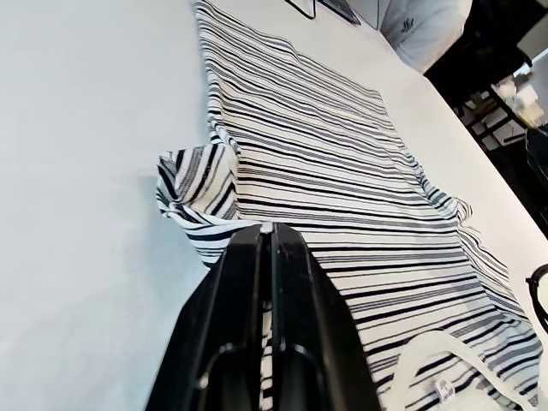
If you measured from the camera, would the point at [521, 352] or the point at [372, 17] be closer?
the point at [521, 352]
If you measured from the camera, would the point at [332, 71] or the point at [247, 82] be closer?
the point at [247, 82]
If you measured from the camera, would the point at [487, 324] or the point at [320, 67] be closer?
the point at [487, 324]
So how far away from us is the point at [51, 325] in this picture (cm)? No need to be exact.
10 cm
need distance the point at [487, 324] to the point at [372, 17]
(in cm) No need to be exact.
92 cm
